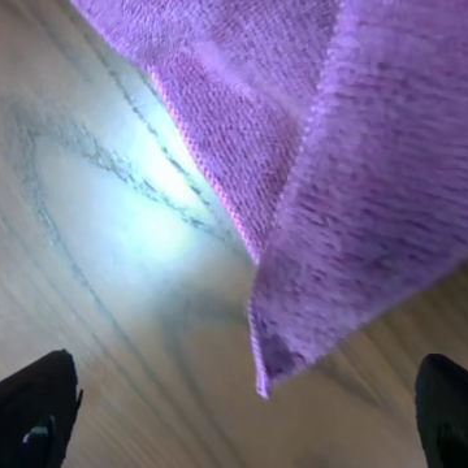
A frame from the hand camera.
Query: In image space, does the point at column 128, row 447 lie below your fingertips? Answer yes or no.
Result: Yes.
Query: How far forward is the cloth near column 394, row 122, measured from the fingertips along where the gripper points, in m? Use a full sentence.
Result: The approach depth from the fingertips to the cloth near column 394, row 122 is about 0.030 m.
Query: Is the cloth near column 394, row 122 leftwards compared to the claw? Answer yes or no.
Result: No
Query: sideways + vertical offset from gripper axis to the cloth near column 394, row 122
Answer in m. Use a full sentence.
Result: To center the cloth near column 394, row 122 on the tool axis, the gripper moves 0.036 m to the right and 0.053 m up.
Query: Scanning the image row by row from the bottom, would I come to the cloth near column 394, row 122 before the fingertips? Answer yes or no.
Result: No.
